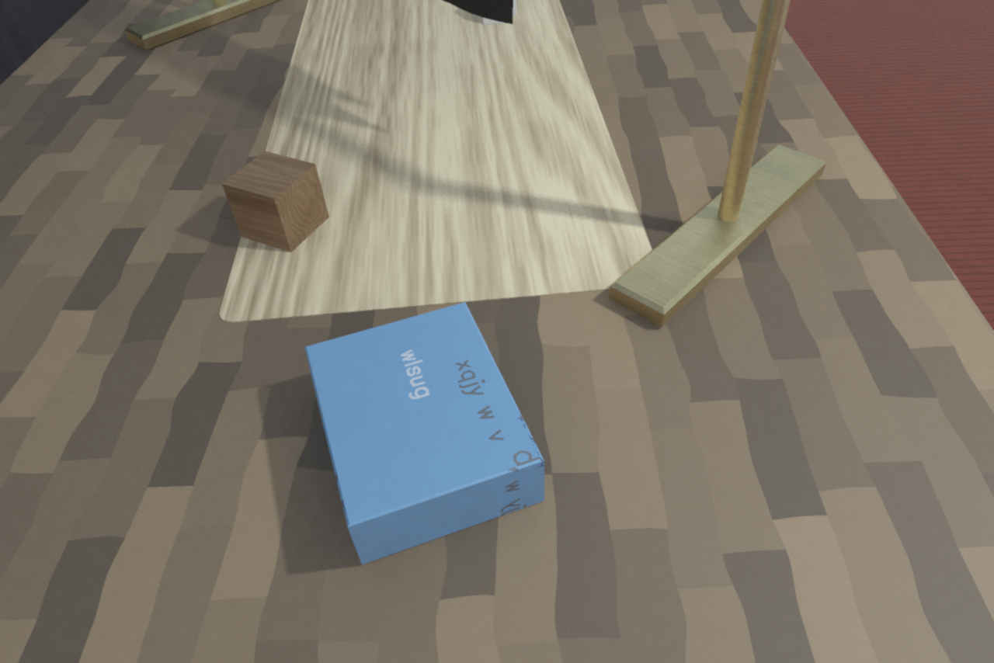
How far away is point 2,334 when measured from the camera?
345 millimetres

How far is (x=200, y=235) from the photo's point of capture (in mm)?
394

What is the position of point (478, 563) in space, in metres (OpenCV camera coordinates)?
(-0.006, 0.081, 0.250)

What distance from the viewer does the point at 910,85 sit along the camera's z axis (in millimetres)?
1899

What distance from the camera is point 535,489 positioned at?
0.258 meters

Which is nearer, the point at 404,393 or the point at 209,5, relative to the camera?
the point at 404,393

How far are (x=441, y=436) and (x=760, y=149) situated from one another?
289mm

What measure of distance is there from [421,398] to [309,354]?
53 mm

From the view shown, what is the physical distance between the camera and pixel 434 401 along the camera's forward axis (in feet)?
0.878

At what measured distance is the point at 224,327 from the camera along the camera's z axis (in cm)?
34.1

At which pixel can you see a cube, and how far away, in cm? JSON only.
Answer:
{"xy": [276, 200], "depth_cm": 35.7}

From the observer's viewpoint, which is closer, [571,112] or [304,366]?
[304,366]

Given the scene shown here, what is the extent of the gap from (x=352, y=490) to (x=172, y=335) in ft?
0.499

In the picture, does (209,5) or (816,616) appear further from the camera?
(209,5)

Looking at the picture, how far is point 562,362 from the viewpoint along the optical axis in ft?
1.034

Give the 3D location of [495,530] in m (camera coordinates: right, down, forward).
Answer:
(0.000, 0.072, 0.259)

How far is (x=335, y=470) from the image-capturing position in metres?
0.248

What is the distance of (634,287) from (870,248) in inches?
5.14
